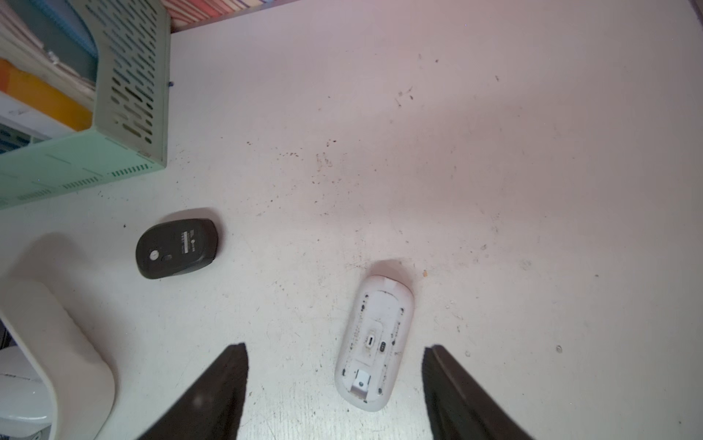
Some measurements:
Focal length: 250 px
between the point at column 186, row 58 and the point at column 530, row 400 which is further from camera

The point at column 186, row 58.

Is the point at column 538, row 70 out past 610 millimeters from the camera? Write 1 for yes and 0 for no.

0

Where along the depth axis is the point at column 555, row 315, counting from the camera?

227 millimeters.

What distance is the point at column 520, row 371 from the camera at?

223 millimeters.

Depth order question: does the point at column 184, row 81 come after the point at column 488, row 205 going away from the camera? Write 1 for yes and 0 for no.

1

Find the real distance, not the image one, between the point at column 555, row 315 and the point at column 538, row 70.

246 millimeters.

